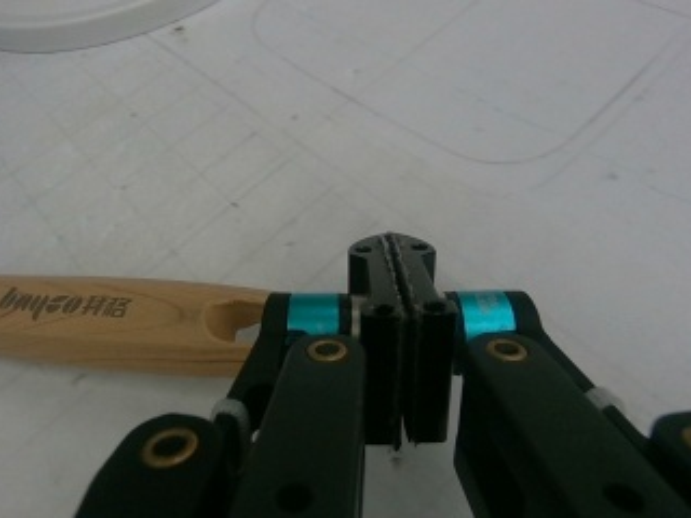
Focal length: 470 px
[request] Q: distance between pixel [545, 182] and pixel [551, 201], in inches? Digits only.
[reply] 0.3
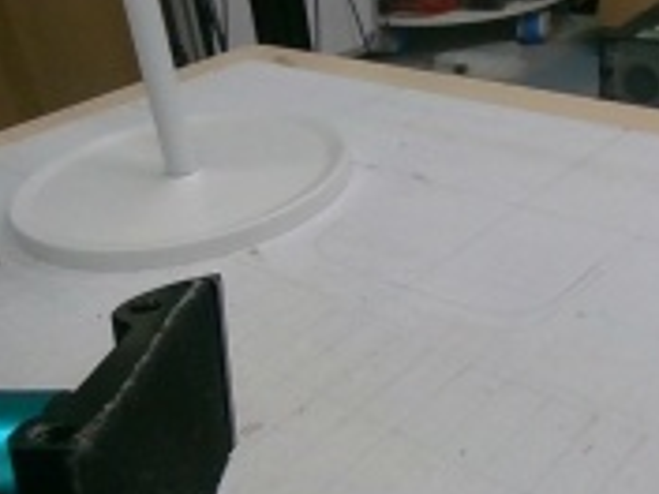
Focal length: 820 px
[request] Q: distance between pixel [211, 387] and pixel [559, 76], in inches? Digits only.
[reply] 107.6
